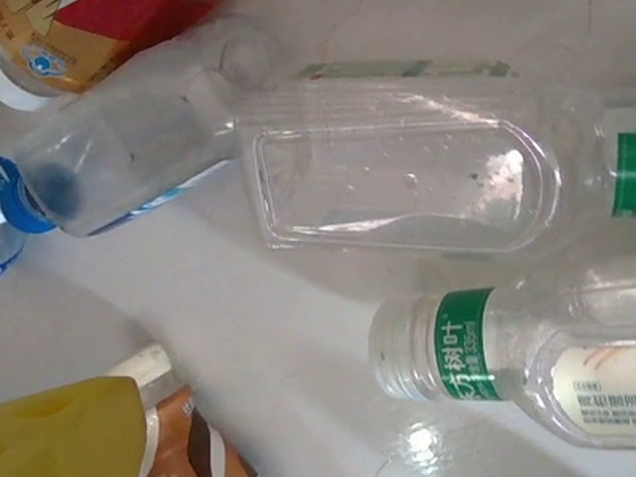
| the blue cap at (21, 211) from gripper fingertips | 262 mm |
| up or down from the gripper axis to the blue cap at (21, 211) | down |
